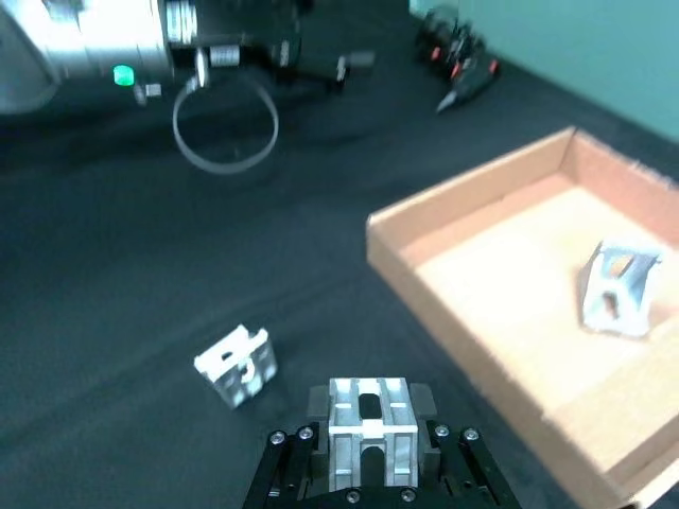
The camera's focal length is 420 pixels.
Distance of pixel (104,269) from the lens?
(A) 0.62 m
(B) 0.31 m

(B)

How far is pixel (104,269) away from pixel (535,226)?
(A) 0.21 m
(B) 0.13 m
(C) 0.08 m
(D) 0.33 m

(D)

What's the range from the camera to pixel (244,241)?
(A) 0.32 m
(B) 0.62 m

(A)

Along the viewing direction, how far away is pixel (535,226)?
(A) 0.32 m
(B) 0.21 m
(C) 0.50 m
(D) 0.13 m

(A)

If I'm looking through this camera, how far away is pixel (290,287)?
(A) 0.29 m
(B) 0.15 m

(A)

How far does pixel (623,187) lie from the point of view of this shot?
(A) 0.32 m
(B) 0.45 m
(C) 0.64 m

(A)

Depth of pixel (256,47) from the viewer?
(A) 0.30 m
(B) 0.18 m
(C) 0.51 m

(A)

